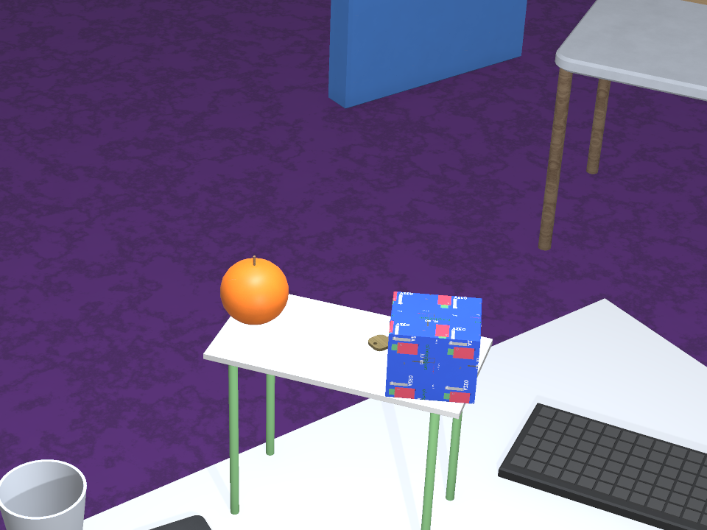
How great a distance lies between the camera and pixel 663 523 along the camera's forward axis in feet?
5.090

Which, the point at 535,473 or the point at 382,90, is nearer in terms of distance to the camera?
the point at 535,473

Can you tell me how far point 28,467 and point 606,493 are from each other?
60.0cm

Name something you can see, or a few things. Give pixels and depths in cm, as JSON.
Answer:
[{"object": "keyboard", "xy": [610, 469], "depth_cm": 161.0}]

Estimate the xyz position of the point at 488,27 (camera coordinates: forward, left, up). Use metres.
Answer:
(3.953, -0.359, 0.631)

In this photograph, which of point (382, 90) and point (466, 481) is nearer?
point (466, 481)

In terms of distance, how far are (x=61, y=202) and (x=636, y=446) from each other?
1993mm

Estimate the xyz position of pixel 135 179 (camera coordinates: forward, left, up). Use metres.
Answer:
(3.445, 0.506, 0.197)

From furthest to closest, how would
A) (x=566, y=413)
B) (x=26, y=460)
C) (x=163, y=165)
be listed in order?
(x=163, y=165) > (x=26, y=460) > (x=566, y=413)

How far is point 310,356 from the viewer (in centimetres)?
144.3

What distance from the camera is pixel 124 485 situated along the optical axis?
2.562 metres

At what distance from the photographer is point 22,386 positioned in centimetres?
278.4

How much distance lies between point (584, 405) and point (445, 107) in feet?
7.070

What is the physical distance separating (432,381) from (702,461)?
0.414 metres

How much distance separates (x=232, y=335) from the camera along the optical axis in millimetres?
1468

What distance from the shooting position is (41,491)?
1.480 meters

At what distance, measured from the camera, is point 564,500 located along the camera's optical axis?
1591mm

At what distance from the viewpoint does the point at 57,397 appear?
275.8cm
